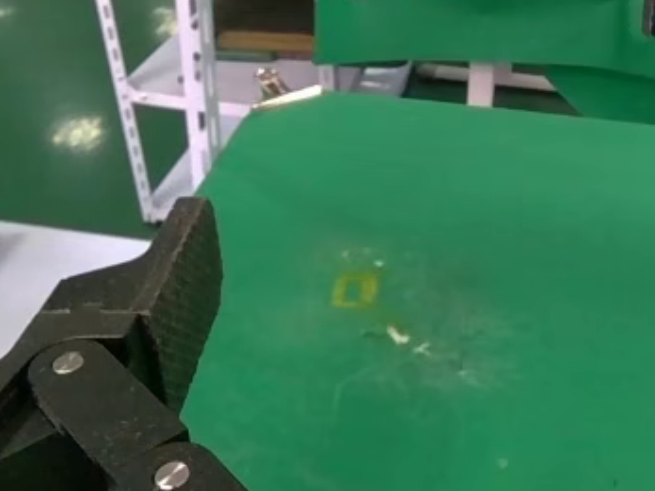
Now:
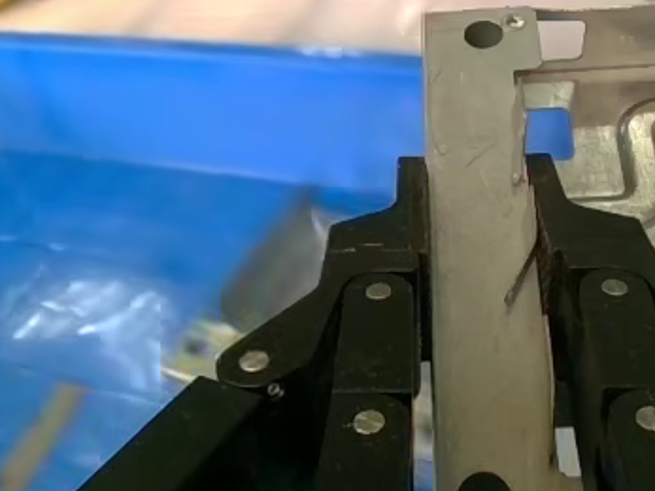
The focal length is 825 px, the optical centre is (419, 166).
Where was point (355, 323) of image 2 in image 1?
on the gripper
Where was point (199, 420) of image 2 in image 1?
on the gripper
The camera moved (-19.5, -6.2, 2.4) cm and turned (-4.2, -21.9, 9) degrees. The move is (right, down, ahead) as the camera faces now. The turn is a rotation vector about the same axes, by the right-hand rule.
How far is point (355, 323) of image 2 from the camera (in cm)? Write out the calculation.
In image 1: it moves with the camera, so can't triangulate
Estimated depth ≈ 11.5 cm
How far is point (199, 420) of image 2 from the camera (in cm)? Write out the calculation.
In image 1: it moves with the camera, so can't triangulate
Estimated depth ≈ 9.8 cm
